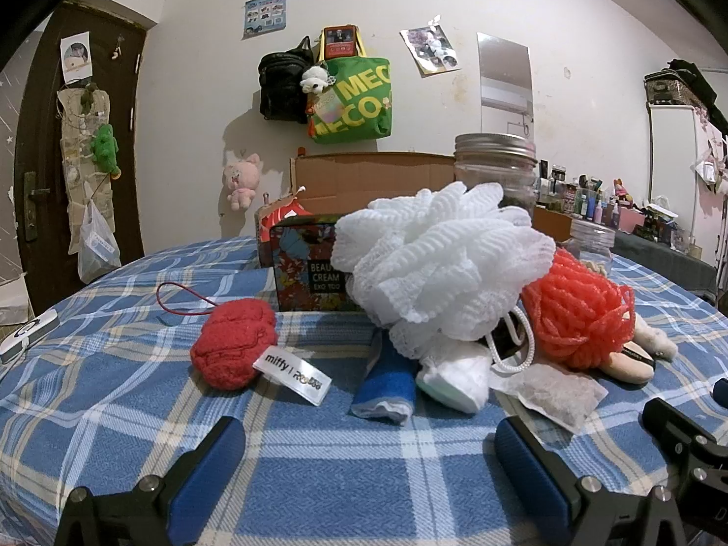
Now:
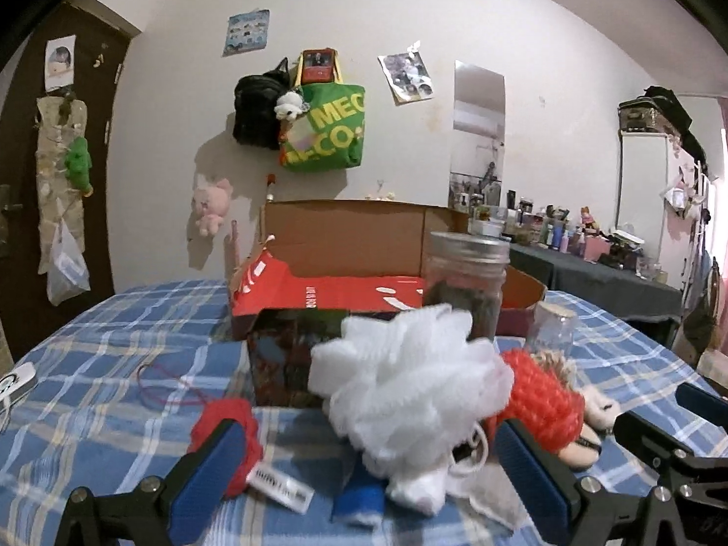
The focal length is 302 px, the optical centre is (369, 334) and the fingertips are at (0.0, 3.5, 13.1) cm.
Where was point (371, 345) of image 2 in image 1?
[398, 211]
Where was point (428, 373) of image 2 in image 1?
[460, 224]
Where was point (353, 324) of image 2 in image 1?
[380, 202]
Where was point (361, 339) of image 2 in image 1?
[387, 209]
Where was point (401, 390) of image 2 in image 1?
[430, 241]
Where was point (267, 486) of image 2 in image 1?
[276, 370]
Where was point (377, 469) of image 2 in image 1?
[407, 346]
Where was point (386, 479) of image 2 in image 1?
[418, 362]
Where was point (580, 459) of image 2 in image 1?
[634, 370]
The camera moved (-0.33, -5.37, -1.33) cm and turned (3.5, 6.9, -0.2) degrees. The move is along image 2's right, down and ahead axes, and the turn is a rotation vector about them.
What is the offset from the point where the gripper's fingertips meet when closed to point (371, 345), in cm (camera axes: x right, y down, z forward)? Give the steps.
Match in image 1: (398, 211)
Lens distortion: small
Without the rotation = (398, 211) rotated by (-3.5, -6.9, 0.2) degrees = (362, 233)
Parallax in y = 233 - 345 = -112 px
Pixels from centre = 233 - 334 = -101 px
Depth = (focal length · move down - pixels from centre · move ahead) / parallax = (302 · (-5.37) - (-101) · (-1.33)) / (-112) = (-1621.74 - 134.33) / (-112) = -1756.07 / (-112) = 15.7 cm
Right of the camera = (x - centre x) · depth / focal length = (371 - 369) · 15.7 / 302 = 0.1 cm
Down from the camera = (y - centre y) · depth / focal length = (345 - 334) · 15.7 / 302 = 0.6 cm
From the fingertips = (right, down, depth) - fingertips = (0.1, 0.6, 15.7) - (0.0, 3.5, 13.1) = (0.1, -2.9, 2.6) cm
Would the fingertips close on that exact spot? no
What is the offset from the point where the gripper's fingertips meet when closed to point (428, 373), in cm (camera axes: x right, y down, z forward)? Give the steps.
Match in image 1: (460, 224)
Lens distortion: small
Without the rotation = (460, 224) rotated by (-3.5, -6.9, 0.2) degrees = (420, 247)
Parallax in y = 247 - 373 = -126 px
Pixels from centre = 247 - 334 = -87 px
Depth = (focal length · move down - pixels from centre · move ahead) / parallax = (302 · (-5.37) - (-87) · (-1.33)) / (-126) = (-1621.74 - 115.71) / (-126) = -1737.45 / (-126) = 13.8 cm
Right of the camera = (x - centre x) · depth / focal length = (428 - 369) · 13.8 / 302 = 2.7 cm
Down from the camera = (y - centre y) · depth / focal length = (373 - 334) · 13.8 / 302 = 1.8 cm
From the fingertips = (right, down, depth) - fingertips = (2.7, 1.8, 13.8) - (0.0, 3.5, 13.1) = (2.7, -1.7, 0.7) cm
Would the fingertips close on that exact spot? maybe
